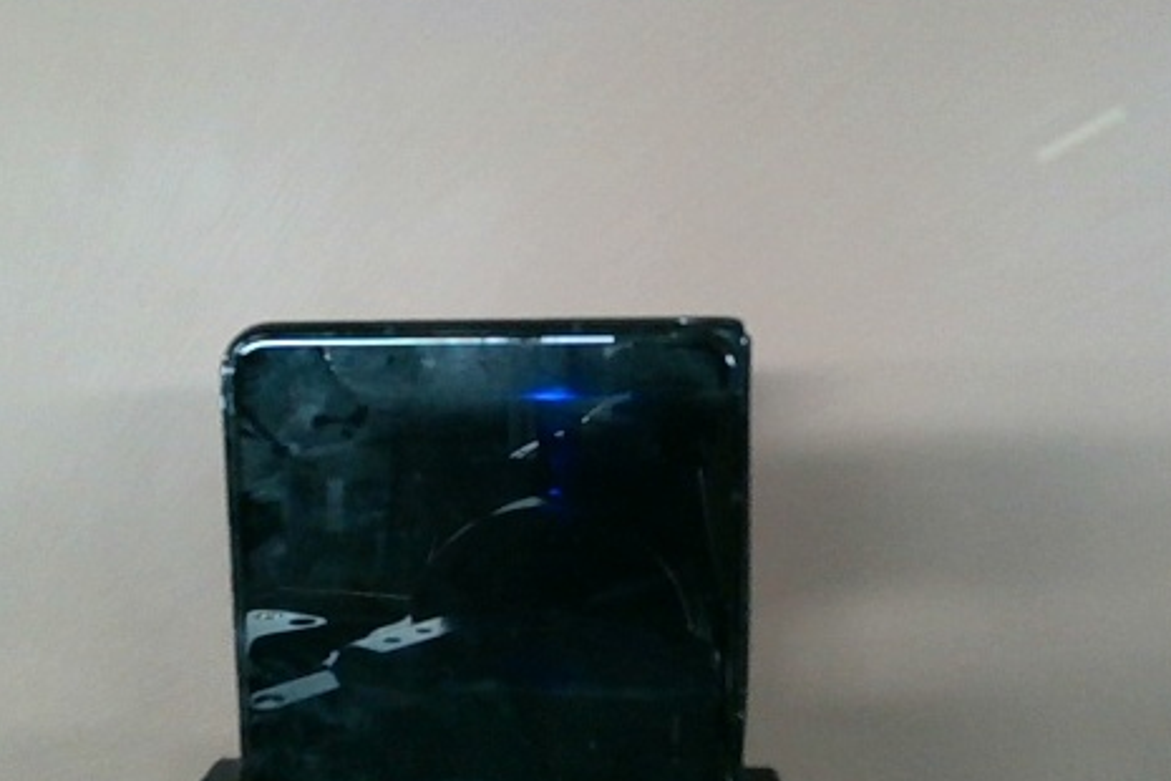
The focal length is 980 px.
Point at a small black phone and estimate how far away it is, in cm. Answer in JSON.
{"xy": [492, 510], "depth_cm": 13.3}
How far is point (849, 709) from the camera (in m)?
0.20
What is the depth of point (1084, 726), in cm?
19.8
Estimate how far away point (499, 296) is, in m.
0.19
